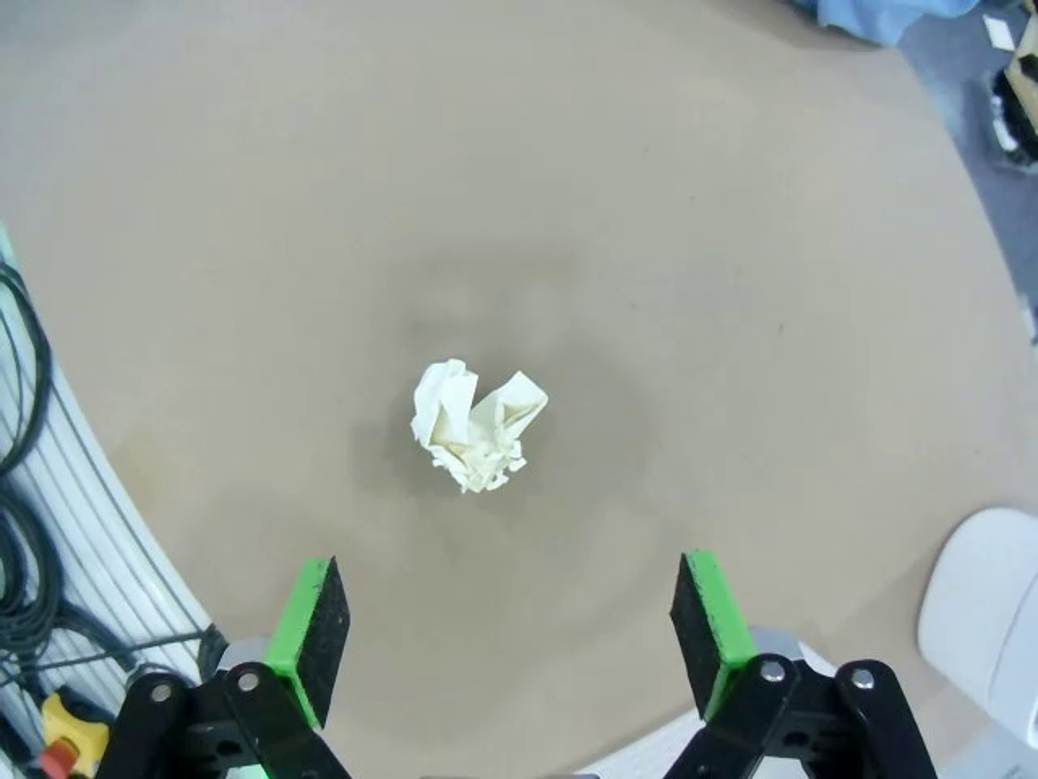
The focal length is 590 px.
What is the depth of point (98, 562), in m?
0.46
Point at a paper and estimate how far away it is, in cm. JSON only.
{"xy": [471, 442], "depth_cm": 29.5}
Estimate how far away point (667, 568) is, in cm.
33.0
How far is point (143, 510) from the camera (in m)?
0.31
